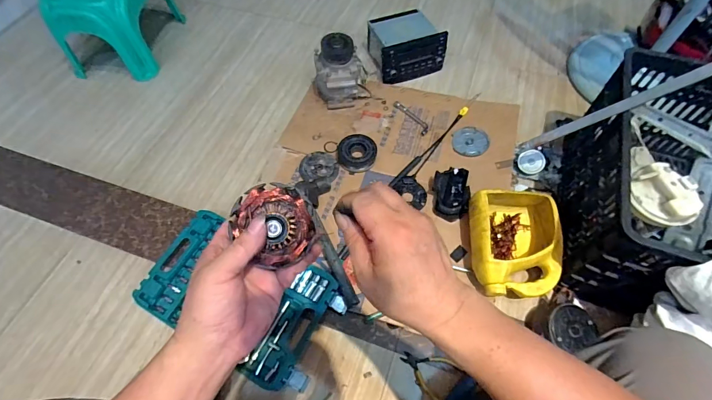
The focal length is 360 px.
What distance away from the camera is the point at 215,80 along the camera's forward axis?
119.8cm

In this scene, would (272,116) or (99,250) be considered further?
(272,116)

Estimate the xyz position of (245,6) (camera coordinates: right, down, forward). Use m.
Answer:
(-0.446, -0.781, 1.443)

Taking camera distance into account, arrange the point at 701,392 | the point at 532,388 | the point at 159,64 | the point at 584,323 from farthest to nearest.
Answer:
the point at 159,64
the point at 584,323
the point at 701,392
the point at 532,388

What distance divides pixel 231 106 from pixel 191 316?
98.6cm

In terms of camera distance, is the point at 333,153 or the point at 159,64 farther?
the point at 159,64

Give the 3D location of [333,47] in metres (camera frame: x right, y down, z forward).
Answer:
(-0.062, -0.425, 0.998)

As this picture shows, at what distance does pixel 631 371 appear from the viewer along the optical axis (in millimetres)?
313

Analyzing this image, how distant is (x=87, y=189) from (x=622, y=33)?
1.823 metres

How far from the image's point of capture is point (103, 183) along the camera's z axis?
1003 millimetres

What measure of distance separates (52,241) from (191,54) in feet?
2.469

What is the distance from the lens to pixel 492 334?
0.261 meters

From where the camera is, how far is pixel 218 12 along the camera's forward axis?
4.672 feet

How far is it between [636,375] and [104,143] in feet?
4.316

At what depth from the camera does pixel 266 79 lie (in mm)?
1192

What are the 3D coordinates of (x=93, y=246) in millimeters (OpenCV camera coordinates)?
(-658, 118, 899)

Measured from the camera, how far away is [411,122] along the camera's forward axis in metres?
1.059

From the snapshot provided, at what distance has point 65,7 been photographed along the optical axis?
1102 millimetres

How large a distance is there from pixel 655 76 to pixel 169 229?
1209 millimetres

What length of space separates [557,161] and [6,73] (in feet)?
6.173

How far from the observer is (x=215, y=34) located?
134.8cm

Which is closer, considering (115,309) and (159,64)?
(115,309)

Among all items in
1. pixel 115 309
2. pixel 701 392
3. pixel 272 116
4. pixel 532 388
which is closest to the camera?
pixel 532 388
